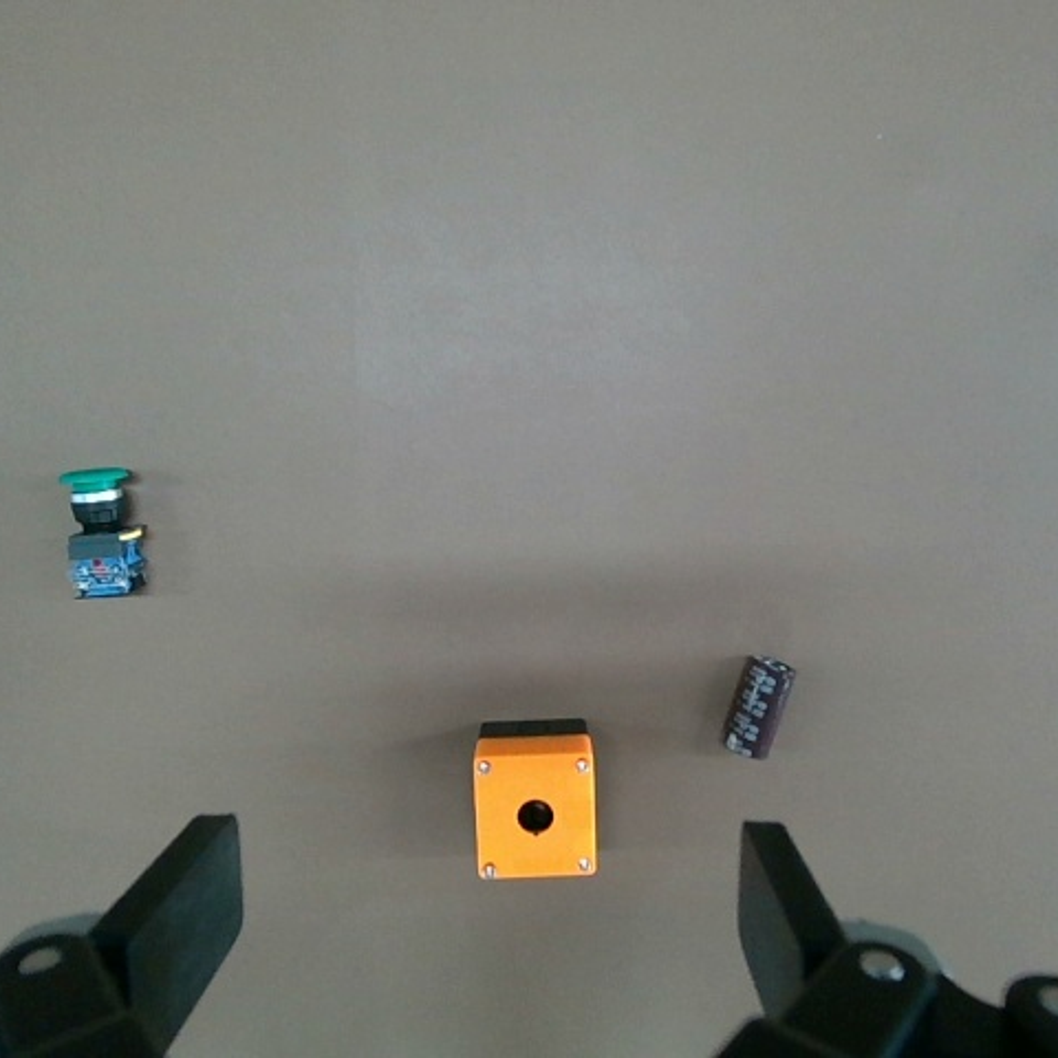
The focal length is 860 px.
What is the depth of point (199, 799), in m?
0.573
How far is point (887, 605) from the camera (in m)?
0.564
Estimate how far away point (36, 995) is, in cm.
10.0
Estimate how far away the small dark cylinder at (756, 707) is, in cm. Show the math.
Physical size ≈ 6.6 cm
Opposite edges: (741, 754), (773, 657)
Size in the image = √((773 − 741)² + (754 − 657)²) = 102 px
Distance from the camera = focal length × physical size ÷ size in the image = 860 × 6.6 ÷ 102 = 55.6 cm
